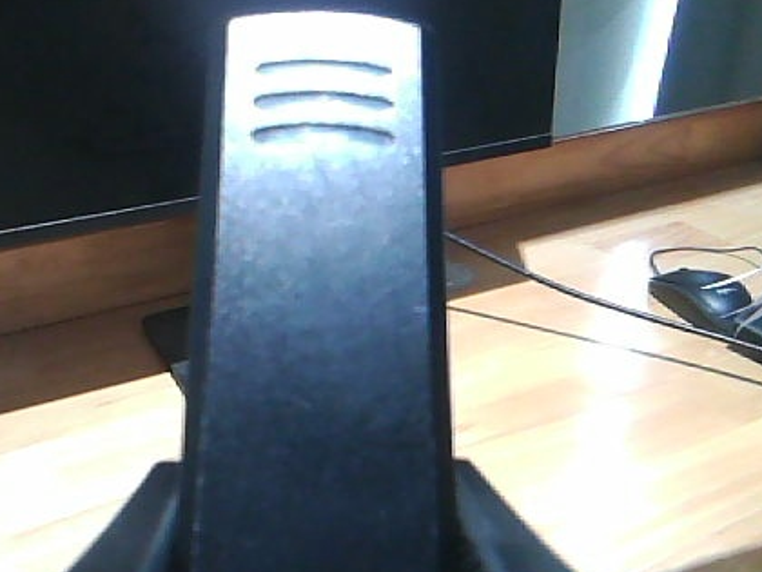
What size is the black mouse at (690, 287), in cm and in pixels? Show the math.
Real size ≈ 7.7 cm
Endpoints: (666, 272), (734, 315)
Apparent size = √((734 − 666)² + (315 − 272)²) = 80 px
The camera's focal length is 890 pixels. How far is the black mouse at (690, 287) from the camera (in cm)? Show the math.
Distance from the camera = focal length × real size ÷ apparent size = 890 × 7.7 ÷ 80 = 85.7 cm
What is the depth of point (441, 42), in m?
0.69
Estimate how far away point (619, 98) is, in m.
1.70
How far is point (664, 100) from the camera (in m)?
1.69
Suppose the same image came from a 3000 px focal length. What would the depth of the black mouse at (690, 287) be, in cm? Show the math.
Distance from the camera = focal length × real size ÷ apparent size = 3000 × 7.7 ÷ 80 = 288.8 cm
